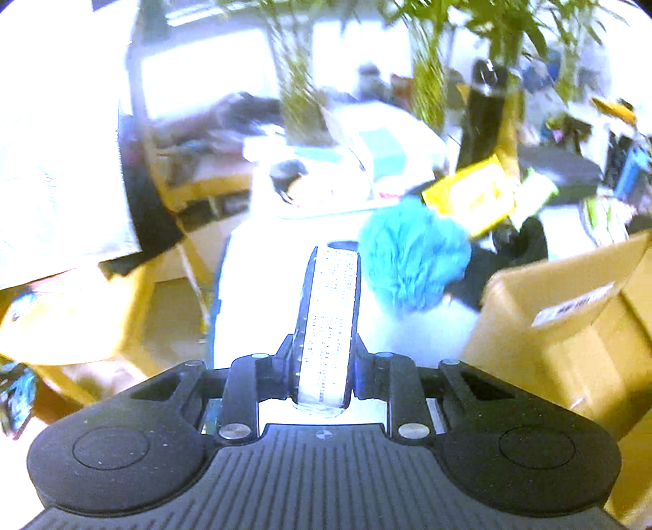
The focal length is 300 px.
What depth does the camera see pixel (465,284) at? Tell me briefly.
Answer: Close to 32.5 cm.
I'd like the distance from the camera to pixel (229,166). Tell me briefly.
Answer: Roughly 75.4 cm.
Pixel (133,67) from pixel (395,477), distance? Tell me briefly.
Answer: Close to 67.4 cm.
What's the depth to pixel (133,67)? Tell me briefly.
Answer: Looks like 39.6 cm.
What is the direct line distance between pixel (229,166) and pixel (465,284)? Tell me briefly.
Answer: Straight line: 66.8 cm.
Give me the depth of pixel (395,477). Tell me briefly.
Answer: It's 4.6 cm away.
